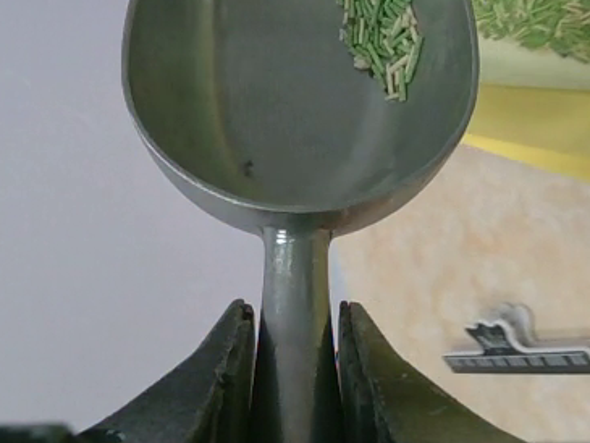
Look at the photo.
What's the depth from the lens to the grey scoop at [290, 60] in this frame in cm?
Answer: 18 cm.
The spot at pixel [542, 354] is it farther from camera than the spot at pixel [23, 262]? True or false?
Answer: False.
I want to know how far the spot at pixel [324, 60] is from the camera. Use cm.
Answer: 18 cm.
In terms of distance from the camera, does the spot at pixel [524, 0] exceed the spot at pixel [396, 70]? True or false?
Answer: True.
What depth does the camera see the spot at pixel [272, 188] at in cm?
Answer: 17 cm.
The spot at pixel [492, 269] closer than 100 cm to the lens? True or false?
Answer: True.
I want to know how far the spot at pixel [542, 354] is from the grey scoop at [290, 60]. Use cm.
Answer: 28 cm.
